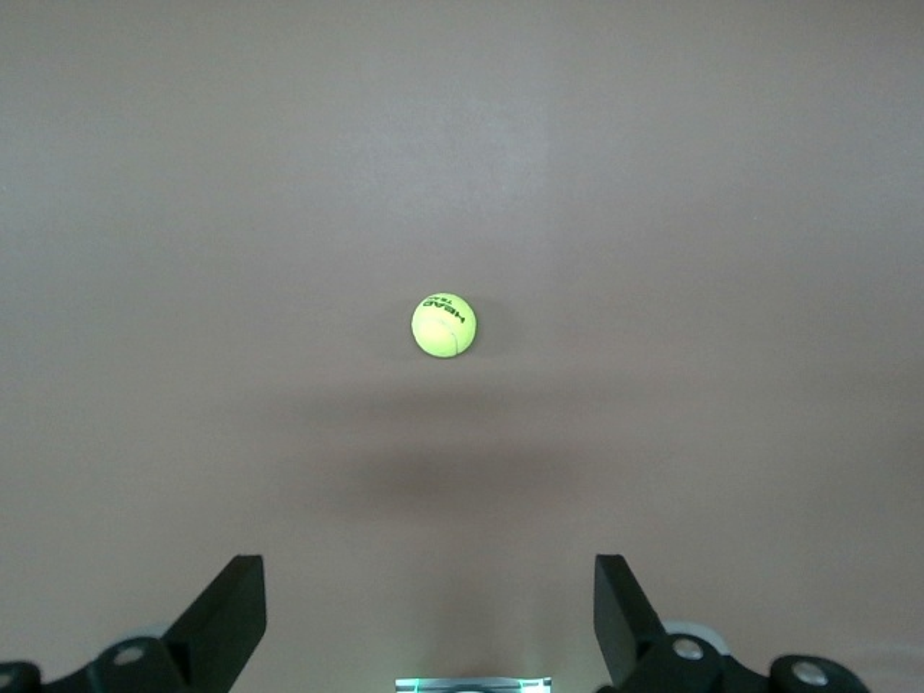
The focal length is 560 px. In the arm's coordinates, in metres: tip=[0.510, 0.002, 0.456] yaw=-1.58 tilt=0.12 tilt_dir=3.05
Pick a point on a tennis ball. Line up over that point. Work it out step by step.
Tennis ball: pixel (443, 324)
Spot straight below the gripper: (460, 331)
Offset right in the image: about -0.016 m
Offset up in the image: about 0.009 m
Image right, in the arm's axes = (cos(yaw), sin(yaw)) = (cos(-1.58), sin(-1.58)) = (-0.009, -1.000)
Image up, in the arm's axes = (-sin(yaw), cos(yaw)) = (1.000, -0.009)
Move = offset right * image right + offset up * image up = -0.016 * (-0.009, -1.000) + 0.009 * (1.000, -0.009) = (0.009, 0.016) m
New position = tip + move = (0.510, 0.002) + (0.009, 0.016) = (0.519, 0.018) m
Length of the move = sqrt(0.009^2 + 0.016^2) = 0.018 m
Already lined up (within 0.02 m)? 0.018 < 0.02, so yes
